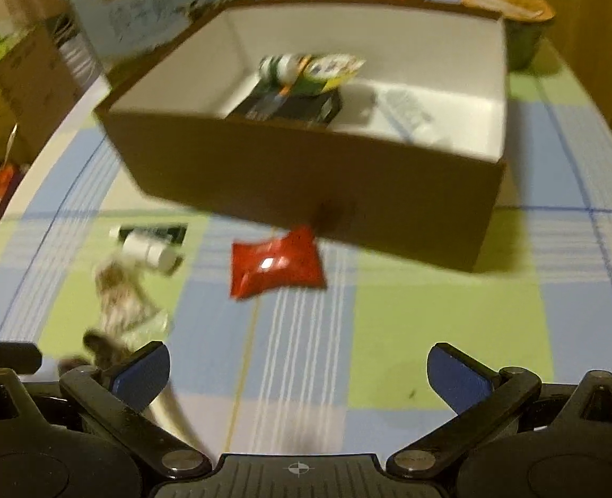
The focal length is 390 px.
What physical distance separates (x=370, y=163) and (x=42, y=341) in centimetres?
34.1

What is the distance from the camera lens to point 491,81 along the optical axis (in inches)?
15.32

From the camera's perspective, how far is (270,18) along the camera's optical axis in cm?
43.8

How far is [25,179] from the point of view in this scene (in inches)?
19.43

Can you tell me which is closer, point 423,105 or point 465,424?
point 465,424

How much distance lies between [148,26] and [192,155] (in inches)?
12.92

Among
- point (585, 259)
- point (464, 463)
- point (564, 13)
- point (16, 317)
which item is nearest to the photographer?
point (464, 463)

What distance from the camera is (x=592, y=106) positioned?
0.39 m

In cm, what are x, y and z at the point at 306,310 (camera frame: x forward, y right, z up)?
(30.3, 0.0, -4.7)

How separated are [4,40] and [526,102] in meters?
1.58

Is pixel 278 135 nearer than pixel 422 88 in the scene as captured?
Yes

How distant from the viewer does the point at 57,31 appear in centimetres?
116.6

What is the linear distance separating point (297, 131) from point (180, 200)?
186mm

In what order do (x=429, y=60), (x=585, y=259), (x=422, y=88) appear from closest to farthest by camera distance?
(x=585, y=259) < (x=429, y=60) < (x=422, y=88)

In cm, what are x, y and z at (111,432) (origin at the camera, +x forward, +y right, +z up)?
(6.2, -3.6, -3.5)

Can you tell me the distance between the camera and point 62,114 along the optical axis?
1.19m

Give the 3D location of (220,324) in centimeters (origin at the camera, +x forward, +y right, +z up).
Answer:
(30.7, -6.8, -6.0)

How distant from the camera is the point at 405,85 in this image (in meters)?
0.45

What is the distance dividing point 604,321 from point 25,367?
15.83 inches

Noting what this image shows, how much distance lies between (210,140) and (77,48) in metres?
1.45

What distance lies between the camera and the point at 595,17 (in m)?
0.51

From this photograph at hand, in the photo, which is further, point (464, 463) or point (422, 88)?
point (422, 88)

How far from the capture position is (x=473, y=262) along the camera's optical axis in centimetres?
28.2
